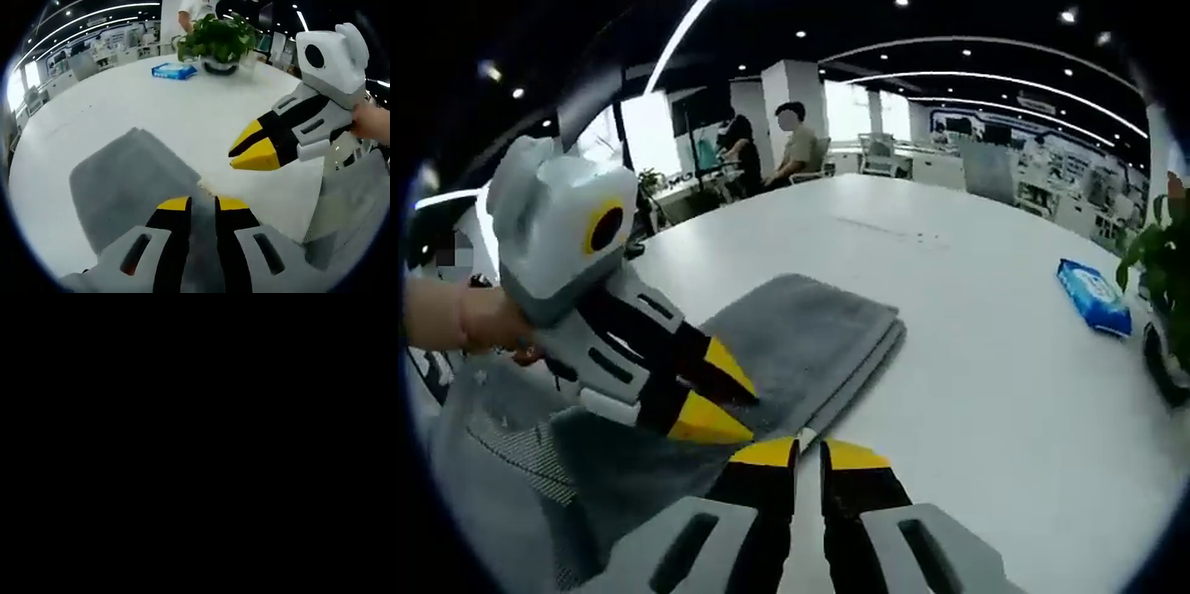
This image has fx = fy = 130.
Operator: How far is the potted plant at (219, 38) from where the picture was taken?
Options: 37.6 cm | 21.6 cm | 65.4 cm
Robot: 37.6 cm
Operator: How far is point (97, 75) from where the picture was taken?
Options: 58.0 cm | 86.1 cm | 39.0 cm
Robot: 58.0 cm
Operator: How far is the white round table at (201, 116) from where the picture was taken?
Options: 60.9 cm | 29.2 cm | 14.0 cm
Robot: 29.2 cm
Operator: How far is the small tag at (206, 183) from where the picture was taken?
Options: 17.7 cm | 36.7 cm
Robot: 17.7 cm
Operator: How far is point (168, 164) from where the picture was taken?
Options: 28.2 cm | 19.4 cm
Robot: 19.4 cm
